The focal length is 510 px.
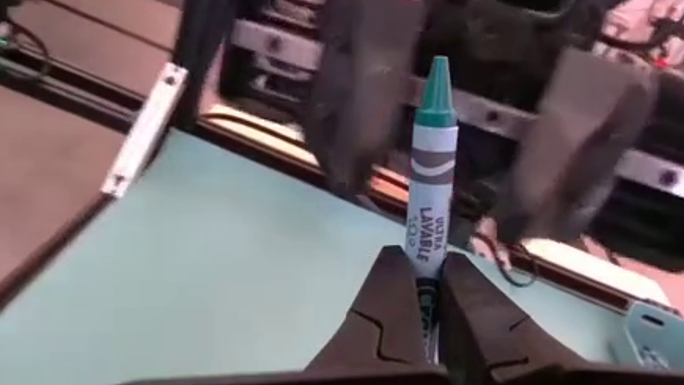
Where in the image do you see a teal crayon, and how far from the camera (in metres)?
(430, 164), 0.093 metres

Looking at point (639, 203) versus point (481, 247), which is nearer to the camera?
point (639, 203)

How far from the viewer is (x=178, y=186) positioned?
0.553m

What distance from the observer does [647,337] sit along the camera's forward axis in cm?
60.8

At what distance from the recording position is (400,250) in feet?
0.340

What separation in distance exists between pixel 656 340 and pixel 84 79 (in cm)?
77.8

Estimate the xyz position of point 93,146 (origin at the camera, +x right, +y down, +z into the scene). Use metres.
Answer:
(-0.892, -0.165, 1.899)

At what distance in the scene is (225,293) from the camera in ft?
1.506

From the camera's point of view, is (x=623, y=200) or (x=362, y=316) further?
(x=623, y=200)

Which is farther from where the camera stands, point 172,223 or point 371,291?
point 172,223

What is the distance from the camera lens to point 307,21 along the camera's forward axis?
0.620 ft

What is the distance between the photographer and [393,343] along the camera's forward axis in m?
0.067

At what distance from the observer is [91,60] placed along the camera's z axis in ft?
8.390

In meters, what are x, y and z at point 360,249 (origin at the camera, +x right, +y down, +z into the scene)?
(0.023, 0.064, 0.576)

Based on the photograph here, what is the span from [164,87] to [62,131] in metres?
1.597

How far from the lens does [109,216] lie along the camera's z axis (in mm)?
485

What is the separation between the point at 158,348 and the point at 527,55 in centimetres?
34.1

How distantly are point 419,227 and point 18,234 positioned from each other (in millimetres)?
1663
